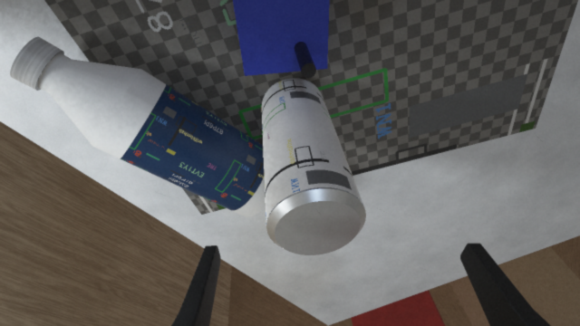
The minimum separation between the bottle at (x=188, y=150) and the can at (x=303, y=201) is 0.9cm.
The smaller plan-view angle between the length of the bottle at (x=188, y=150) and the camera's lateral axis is 42 deg.
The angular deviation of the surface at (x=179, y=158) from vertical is 73 deg.
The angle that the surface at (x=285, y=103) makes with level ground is 90 deg.
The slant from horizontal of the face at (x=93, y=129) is 28 deg.
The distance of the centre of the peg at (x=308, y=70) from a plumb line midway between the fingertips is 3.9cm.
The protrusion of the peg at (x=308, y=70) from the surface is 4.0cm.
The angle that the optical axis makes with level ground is 50 deg.
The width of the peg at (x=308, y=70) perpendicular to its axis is 0.9cm.
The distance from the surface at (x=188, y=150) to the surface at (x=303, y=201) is 10.4cm.
